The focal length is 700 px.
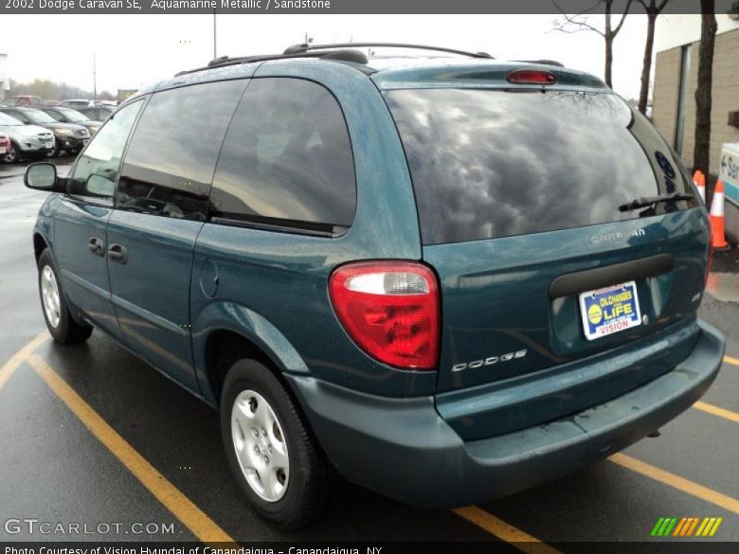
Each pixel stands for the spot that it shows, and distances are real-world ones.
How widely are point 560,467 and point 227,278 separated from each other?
1.44 meters

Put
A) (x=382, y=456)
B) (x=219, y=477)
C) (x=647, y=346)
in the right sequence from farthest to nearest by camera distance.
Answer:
(x=219, y=477), (x=647, y=346), (x=382, y=456)

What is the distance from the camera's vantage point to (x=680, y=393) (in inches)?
111

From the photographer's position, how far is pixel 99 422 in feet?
12.9

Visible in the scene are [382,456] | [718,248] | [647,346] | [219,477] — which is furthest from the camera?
[718,248]

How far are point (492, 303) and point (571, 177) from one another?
65 centimetres

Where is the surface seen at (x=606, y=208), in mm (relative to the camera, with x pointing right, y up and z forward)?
(898, 258, 2647)

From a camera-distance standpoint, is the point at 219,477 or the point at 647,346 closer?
the point at 647,346

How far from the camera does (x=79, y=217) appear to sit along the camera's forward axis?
422cm

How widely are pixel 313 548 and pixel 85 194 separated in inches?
104

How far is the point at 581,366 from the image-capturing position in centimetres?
258

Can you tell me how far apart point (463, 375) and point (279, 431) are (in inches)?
33.3

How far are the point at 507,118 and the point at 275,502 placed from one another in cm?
176

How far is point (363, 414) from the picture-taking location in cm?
232

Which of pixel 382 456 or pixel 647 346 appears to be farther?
pixel 647 346

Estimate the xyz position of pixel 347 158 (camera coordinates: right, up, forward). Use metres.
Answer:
(-0.08, 0.42, 2.46)

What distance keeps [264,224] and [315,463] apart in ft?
3.04

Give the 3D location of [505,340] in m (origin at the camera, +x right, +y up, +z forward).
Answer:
(0.46, -0.21, 2.35)

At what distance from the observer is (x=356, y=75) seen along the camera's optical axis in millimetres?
2563

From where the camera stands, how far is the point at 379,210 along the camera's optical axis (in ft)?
7.55

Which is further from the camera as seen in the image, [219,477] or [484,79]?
[219,477]

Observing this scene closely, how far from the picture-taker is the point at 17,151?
22.5 m

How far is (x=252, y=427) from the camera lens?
2888 millimetres
